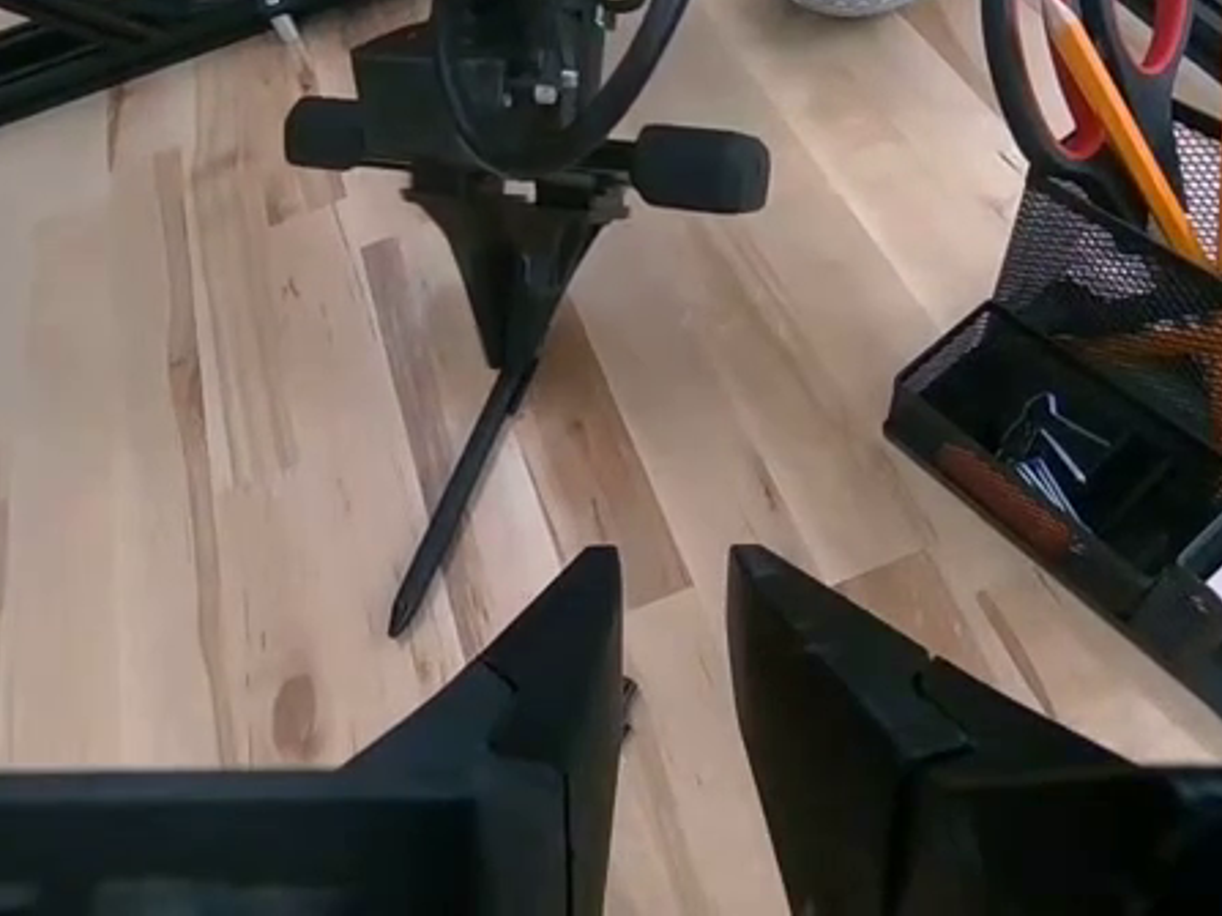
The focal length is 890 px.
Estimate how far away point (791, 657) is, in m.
0.080
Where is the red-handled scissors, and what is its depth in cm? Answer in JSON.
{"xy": [1051, 151], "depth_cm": 26.1}
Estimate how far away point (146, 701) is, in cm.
33.1
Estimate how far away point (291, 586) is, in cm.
34.6
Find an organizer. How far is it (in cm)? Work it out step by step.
Location: (1196, 477)
Endpoints: (1134, 634), (1218, 277)
Apparent span = √((1218 − 1134)² + (634 − 277)²) = 367 px
Real span ≈ 11.2 cm
Distance from the camera = focal length × real span ÷ apparent span = 890 × 11.2 ÷ 367 = 27.2 cm
